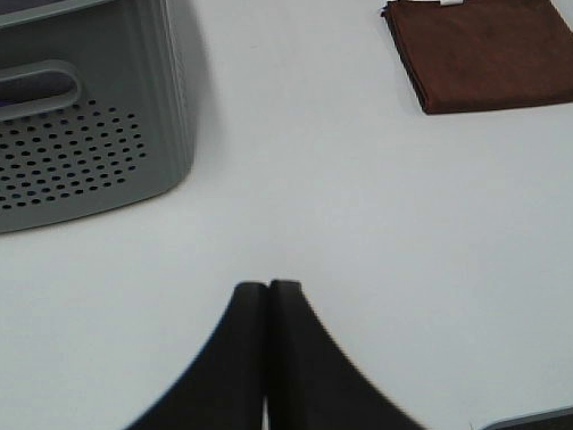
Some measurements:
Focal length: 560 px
- the grey basket at [54, 142] distance from lens: 36.8 centimetres
- folded towel position in the image: [496, 49]
- 3D distance between pixel [298, 262] and pixel [66, 302]: 16.8 centimetres
